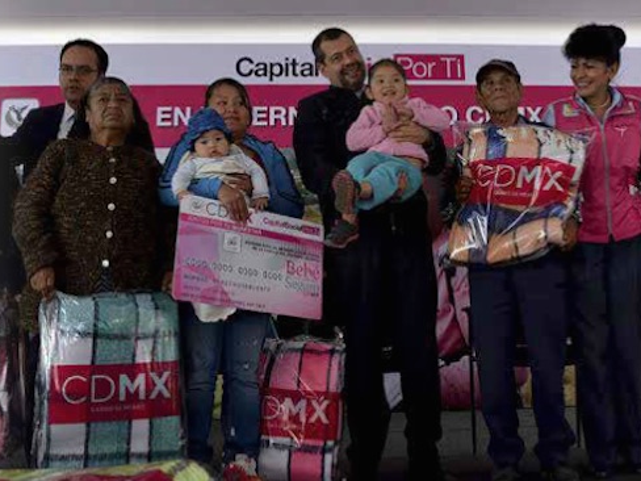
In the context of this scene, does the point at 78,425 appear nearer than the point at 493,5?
Yes

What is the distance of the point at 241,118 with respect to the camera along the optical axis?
261 centimetres

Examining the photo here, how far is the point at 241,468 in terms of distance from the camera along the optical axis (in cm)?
228

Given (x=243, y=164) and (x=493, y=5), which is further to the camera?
(x=493, y=5)

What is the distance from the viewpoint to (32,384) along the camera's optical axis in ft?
8.19

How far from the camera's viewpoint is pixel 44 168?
236 cm

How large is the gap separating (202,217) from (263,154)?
1.13ft

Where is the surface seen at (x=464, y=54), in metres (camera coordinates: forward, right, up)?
(3.56, 0.71, 0.92)

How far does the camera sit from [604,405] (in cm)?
252

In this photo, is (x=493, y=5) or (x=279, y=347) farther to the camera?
(x=493, y=5)

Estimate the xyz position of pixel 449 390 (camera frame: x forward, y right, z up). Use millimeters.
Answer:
(3919, 702, -816)

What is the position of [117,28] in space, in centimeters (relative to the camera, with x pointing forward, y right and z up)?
(354, -99, 104)

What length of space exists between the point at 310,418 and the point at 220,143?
0.96 meters

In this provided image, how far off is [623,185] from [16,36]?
2.86m

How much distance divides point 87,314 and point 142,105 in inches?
61.8

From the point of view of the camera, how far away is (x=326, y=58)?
2705mm

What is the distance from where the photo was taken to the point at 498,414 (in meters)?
2.44

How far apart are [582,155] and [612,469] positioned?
1.10m

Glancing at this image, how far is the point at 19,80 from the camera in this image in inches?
138

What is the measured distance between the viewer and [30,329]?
236cm

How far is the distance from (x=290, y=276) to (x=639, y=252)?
1253mm
